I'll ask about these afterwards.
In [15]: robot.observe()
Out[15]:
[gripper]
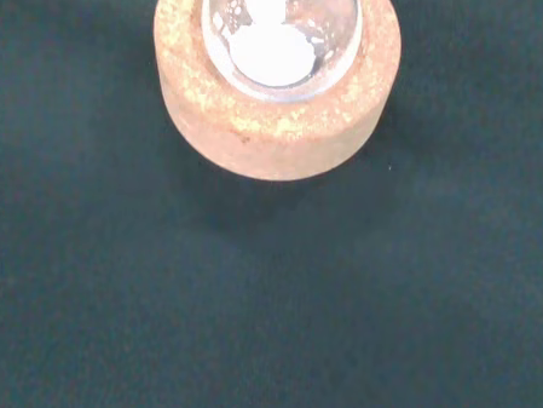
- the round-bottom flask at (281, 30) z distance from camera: 23cm
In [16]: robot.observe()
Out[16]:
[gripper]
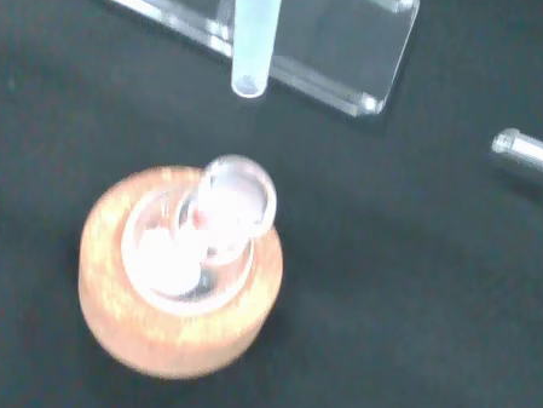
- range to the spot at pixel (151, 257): 28cm
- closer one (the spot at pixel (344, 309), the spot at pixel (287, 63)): the spot at pixel (344, 309)
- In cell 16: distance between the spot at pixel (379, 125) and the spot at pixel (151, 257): 17cm
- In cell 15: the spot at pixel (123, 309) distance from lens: 23cm
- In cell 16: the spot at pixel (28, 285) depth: 30cm
